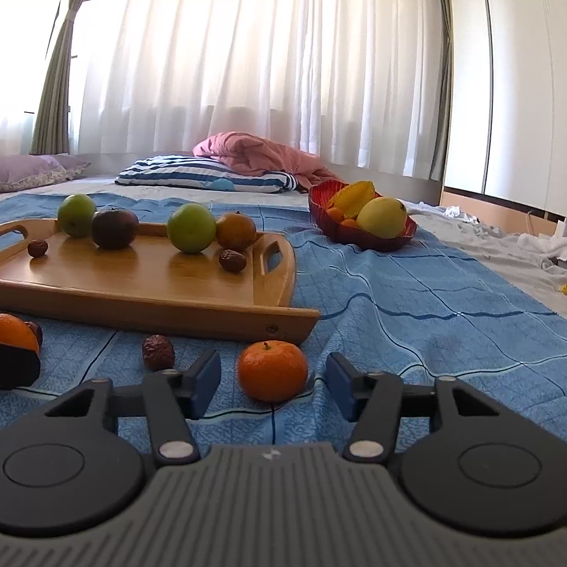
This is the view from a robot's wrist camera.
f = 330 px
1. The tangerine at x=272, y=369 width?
around 3.6 cm
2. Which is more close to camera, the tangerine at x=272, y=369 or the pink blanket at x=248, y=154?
the tangerine
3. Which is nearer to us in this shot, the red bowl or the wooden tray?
the wooden tray
